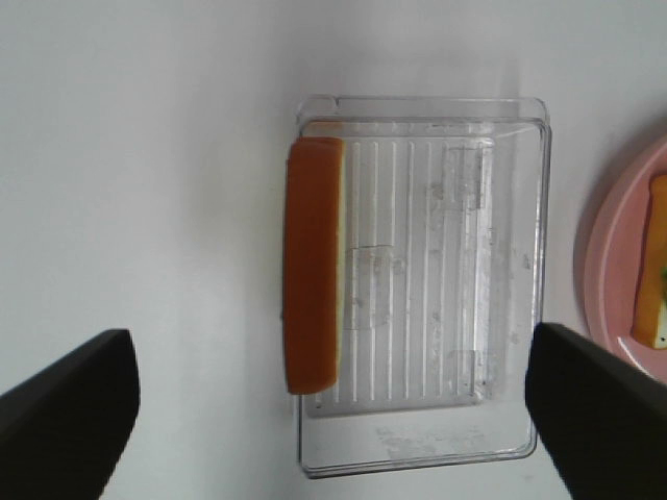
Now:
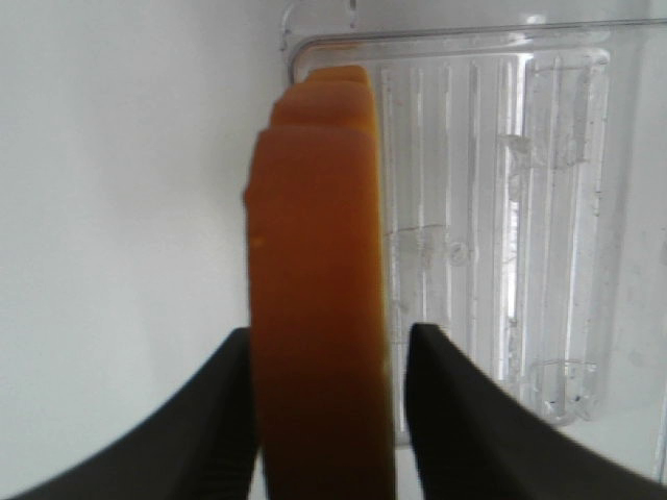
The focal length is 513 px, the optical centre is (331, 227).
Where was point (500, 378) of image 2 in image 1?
[427, 362]
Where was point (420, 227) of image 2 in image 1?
[373, 246]
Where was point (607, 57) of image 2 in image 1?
[492, 143]
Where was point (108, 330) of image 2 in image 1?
[155, 304]
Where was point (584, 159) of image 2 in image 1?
[480, 207]
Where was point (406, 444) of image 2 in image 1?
[359, 409]
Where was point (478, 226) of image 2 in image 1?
[412, 247]
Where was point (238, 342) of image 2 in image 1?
on the gripper
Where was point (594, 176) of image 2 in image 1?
[488, 219]
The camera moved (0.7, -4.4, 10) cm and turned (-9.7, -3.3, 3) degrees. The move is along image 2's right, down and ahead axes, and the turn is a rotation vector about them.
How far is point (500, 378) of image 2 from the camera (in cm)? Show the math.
Same point in image 1: (427, 362)
Lens distortion: small
Corrected for the turn = (427, 362) rotated by (9.7, 3.3, -3) degrees = (459, 268)
Disparity in y = 268 - 378 = -110 px
Pixels from centre = 268 - 227 = 41 px
Depth = (focal length · move down - pixels from centre · move ahead) / disparity = (513 · (-4.4) - 41 · 10) / (-110) = (-2257.2 - 410) / (-110) = -2667.2 / (-110) = 24.2 cm
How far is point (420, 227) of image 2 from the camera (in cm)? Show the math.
Same point in image 1: (373, 246)
Lens distortion: small
Corrected for the turn = (373, 246) rotated by (9.7, 3.3, -3) degrees = (402, 156)
Disparity in y = 156 - 227 = -71 px
Pixels from centre = 156 - 227 = -71 px
Depth = (focal length · move down - pixels from centre · move ahead) / disparity = (513 · (-4.4) - (-71) · 10) / (-71) = (-2257.2 - (-710)) / (-71) = -1547.2 / (-71) = 21.8 cm
